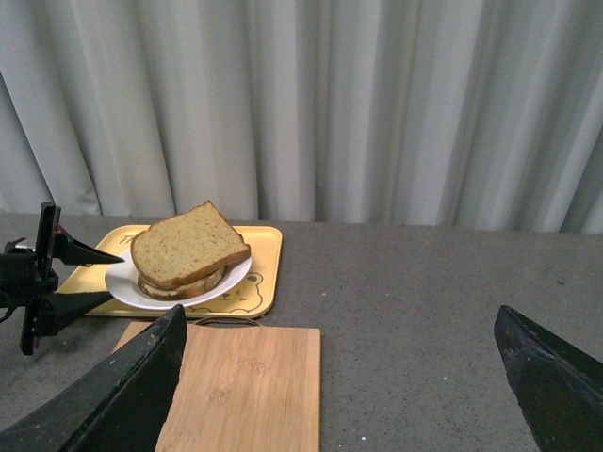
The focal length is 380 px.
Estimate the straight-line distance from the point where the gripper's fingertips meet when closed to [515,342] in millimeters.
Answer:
46

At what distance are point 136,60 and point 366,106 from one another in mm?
376

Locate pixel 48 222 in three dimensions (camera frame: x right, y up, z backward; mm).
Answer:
(-275, 9, -404)

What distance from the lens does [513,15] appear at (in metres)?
0.565

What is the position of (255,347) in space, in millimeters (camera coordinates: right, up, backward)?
(-54, -136, -435)

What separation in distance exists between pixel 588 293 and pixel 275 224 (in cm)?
51.2

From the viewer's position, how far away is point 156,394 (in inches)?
3.28

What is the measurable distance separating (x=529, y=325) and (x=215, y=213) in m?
0.491

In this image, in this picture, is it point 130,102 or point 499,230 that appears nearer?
point 130,102

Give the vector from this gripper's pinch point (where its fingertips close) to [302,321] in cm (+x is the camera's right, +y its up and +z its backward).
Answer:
(-0.7, -9.7, -39.3)

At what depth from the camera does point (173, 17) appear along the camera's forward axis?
21.89 inches

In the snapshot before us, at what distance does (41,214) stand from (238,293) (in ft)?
0.848

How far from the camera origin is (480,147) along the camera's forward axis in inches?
26.72

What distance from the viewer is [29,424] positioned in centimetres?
6.1

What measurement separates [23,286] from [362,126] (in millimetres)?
529

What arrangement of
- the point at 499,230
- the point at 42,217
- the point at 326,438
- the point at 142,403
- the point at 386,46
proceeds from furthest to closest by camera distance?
the point at 499,230 > the point at 386,46 > the point at 42,217 > the point at 326,438 > the point at 142,403

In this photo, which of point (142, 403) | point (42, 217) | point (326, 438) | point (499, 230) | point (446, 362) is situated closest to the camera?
point (142, 403)

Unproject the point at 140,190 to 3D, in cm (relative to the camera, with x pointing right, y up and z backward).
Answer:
(-30.3, 7.5, -70.4)

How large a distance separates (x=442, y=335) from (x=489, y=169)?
1.199 ft

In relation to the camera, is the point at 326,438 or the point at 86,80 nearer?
the point at 326,438

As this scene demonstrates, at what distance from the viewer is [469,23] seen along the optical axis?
0.545m

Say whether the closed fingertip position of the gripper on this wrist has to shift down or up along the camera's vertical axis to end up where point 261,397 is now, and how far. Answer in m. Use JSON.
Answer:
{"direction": "down", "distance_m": 0.143}

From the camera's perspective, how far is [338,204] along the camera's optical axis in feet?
2.444

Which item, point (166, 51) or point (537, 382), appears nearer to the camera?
point (537, 382)

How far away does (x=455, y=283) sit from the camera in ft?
1.838

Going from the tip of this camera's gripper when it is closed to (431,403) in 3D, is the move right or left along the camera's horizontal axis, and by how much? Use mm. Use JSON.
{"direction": "right", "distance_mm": 128}

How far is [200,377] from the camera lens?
0.401 m
